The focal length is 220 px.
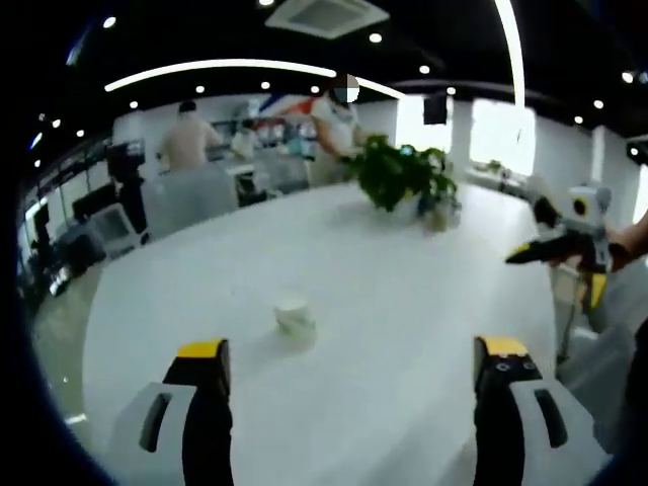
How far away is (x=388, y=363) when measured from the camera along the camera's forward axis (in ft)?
0.899

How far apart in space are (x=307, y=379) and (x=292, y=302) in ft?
0.362

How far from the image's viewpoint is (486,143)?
11.504 feet

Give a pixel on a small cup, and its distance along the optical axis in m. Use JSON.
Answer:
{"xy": [294, 314], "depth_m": 0.259}

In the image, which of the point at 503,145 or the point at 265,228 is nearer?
the point at 265,228

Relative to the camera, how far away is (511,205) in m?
1.125

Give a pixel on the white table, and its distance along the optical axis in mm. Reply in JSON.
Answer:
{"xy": [404, 294], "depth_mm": 412}

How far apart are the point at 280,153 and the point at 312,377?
269.5 centimetres

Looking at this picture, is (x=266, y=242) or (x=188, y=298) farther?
(x=266, y=242)

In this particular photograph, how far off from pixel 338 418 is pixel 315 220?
0.652m

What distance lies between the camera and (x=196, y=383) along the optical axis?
0.183 ft

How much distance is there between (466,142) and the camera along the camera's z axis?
3.801 meters

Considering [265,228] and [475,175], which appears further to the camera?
[475,175]

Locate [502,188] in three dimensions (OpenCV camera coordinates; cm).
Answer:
(216.3, -82.7, 232.5)

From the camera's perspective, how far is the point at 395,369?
0.870ft

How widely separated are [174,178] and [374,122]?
553.3cm

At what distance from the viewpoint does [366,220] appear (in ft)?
2.520

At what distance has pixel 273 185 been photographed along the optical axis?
240.9cm

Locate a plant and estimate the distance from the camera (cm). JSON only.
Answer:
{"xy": [399, 176], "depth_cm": 62.2}

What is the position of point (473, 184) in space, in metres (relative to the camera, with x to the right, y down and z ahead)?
(1.929, -0.970, 2.767)
